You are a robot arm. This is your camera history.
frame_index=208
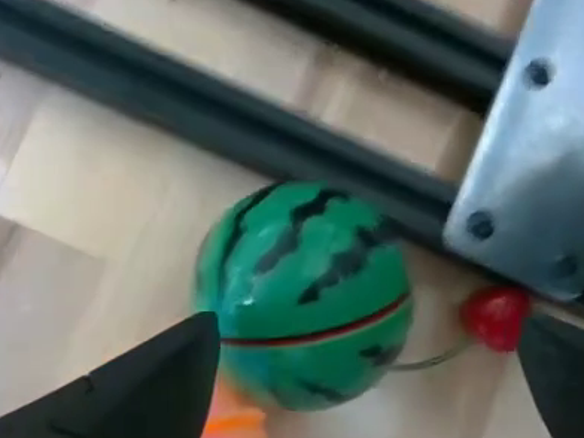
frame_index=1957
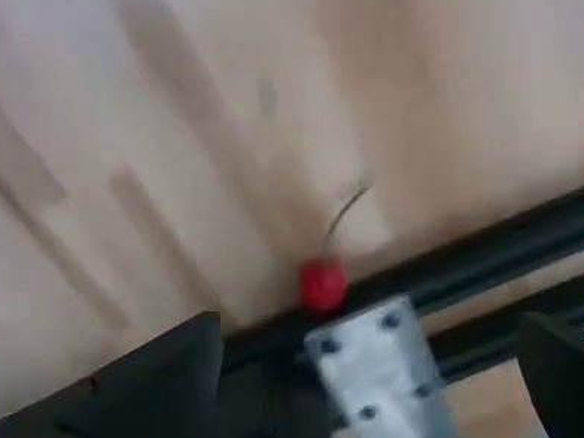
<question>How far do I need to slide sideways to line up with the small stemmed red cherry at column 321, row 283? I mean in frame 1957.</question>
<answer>2 cm to the left</answer>
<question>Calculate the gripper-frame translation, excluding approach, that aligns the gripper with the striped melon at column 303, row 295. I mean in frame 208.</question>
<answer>2 cm to the left, 1 cm up</answer>
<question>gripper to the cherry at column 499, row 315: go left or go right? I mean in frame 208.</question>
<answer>right</answer>
